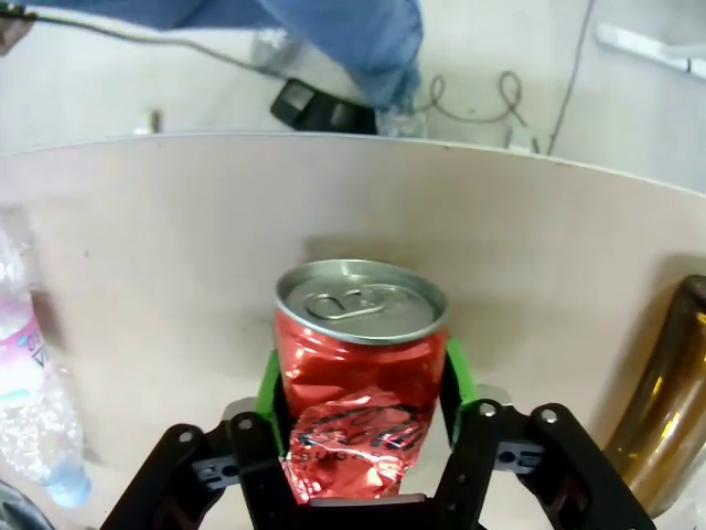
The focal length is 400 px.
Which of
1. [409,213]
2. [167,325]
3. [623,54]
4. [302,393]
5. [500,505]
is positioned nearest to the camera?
[302,393]

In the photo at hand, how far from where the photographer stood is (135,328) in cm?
15.6

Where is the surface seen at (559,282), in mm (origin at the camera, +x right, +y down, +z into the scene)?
(77, 3, 137)

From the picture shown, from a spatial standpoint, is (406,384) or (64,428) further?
(64,428)

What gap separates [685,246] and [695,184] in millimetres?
952

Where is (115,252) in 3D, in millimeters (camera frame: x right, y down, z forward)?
(-96, -9, 142)

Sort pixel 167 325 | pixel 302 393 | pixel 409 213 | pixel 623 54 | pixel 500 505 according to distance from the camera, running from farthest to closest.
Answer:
pixel 623 54 > pixel 500 505 > pixel 167 325 > pixel 409 213 > pixel 302 393

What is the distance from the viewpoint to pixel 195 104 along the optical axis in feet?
2.384

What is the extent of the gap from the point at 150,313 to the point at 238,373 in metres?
0.045

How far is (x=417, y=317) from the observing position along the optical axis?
11.5 centimetres

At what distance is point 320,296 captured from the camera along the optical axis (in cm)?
12.1

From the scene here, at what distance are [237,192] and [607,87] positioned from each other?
90.3cm

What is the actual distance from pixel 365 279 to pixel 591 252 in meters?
0.085

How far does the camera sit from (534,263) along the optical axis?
5.30 inches

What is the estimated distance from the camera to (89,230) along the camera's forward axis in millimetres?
139

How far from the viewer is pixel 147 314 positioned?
15.3 cm

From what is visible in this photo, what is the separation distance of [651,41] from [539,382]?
974 mm

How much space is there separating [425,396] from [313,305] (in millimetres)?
43

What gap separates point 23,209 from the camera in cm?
13.6

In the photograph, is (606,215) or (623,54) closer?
(606,215)

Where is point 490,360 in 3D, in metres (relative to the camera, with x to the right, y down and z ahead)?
(0.055, 0.035, 0.153)

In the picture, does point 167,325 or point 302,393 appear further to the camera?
point 167,325

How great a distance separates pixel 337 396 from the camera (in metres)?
0.110
